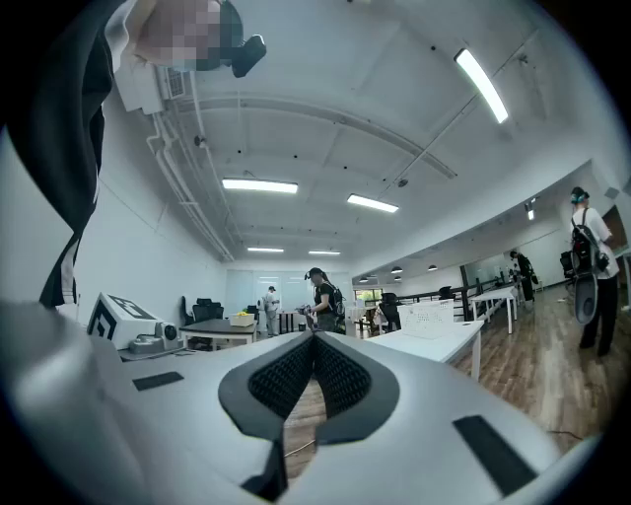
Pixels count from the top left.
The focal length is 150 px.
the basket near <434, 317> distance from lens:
68 centimeters.
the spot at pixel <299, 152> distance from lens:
242 centimeters.
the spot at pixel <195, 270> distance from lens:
328 centimeters.
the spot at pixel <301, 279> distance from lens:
595 centimeters.
